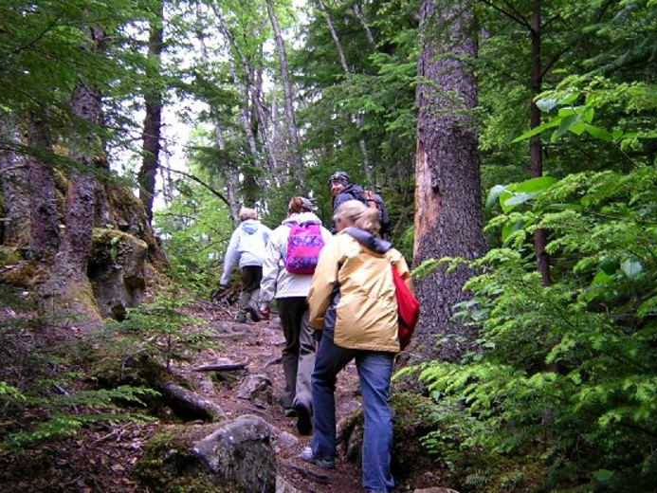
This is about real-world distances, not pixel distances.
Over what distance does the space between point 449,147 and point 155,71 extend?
334cm

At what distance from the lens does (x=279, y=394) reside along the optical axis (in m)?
7.22

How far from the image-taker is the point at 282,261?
622 cm

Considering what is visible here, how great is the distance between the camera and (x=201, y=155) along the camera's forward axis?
13.3m

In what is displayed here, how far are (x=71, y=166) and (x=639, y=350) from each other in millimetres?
3884

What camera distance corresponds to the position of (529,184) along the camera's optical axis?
7.96 feet

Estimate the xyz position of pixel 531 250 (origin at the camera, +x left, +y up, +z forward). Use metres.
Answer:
(-2.34, -0.05, 6.24)

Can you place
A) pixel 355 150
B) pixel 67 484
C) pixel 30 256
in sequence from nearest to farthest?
pixel 67 484 < pixel 30 256 < pixel 355 150

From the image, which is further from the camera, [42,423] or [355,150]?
[355,150]

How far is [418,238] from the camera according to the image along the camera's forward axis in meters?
6.51

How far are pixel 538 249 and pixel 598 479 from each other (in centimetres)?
217

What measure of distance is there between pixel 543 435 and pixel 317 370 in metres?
1.83

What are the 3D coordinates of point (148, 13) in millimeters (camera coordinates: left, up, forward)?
(1461, 1888, 4425)

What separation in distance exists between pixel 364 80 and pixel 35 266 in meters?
6.96

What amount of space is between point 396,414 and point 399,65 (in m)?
6.98

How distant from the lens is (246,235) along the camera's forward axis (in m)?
10.1

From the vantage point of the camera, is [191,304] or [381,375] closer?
[381,375]

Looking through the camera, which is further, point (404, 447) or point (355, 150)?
point (355, 150)

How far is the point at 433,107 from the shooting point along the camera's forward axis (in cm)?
632

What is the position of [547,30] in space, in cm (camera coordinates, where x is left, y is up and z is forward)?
(-189, 186, 468)

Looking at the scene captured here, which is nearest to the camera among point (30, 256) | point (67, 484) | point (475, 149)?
point (67, 484)

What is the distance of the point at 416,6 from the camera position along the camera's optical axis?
6478mm

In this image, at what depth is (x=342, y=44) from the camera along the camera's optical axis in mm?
15270
